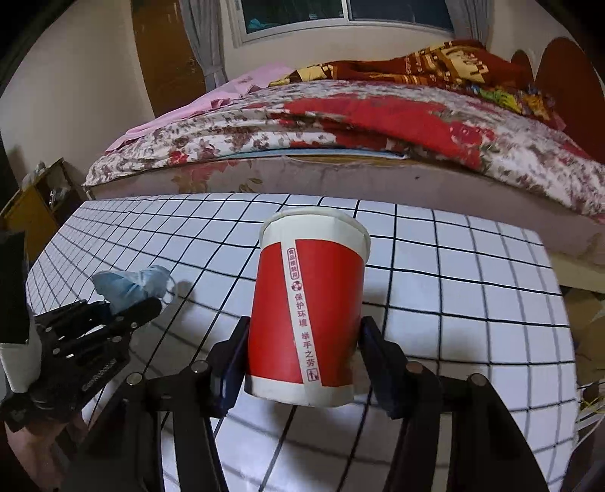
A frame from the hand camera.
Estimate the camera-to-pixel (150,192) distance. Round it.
45 centimetres
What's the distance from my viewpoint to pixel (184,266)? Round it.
24 centimetres
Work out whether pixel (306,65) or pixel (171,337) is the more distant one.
pixel (306,65)
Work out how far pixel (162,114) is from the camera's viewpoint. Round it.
169 centimetres
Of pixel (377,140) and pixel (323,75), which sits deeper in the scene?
pixel (323,75)
